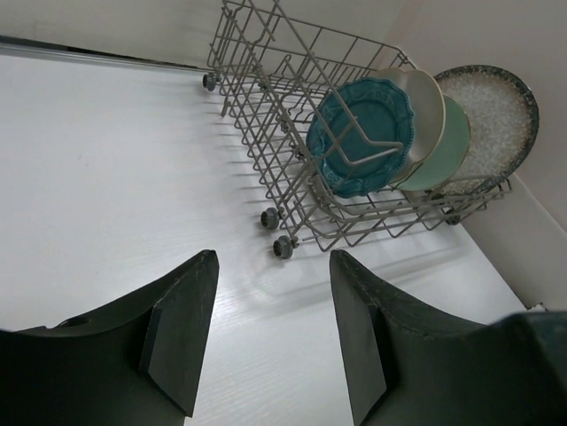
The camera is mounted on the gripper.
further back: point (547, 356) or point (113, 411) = point (113, 411)
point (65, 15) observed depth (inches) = 22.2
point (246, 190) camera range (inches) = 22.8
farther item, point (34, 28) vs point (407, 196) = point (407, 196)
